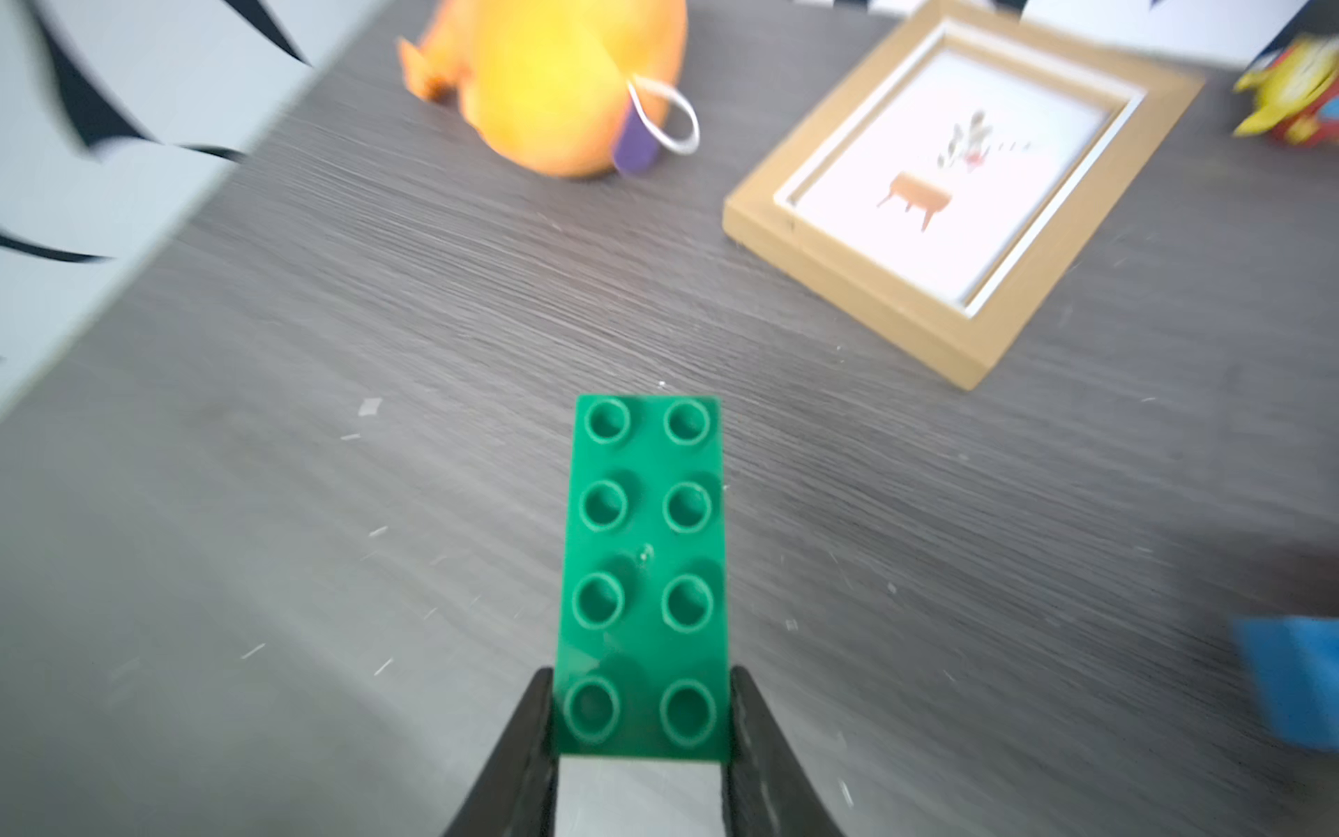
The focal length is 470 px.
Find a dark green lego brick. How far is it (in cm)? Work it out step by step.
Location: (644, 632)
Endpoints: (562, 576), (724, 579)
Size in pixels = √((724 - 562)² + (579 - 576)²) = 162 px
Actual size ≈ 2.8 cm
Distance = focal length · actual size / size in pixels = 470 · 2.8 / 162 = 8.1 cm
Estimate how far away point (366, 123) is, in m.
0.358
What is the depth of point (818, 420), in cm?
21.5
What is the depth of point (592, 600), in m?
0.081
